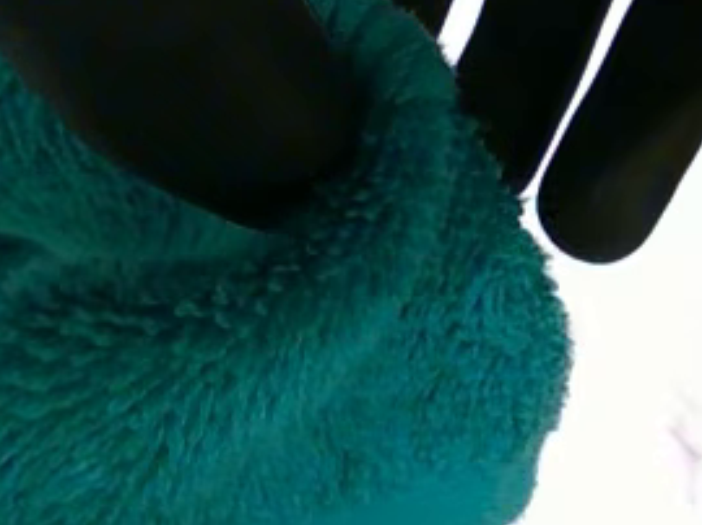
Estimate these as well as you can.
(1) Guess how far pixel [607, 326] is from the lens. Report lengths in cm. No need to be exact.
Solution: approx. 34 cm
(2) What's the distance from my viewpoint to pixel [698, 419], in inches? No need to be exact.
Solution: approx. 14 in
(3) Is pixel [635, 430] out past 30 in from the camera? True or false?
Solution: false
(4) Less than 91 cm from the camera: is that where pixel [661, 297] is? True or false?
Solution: true
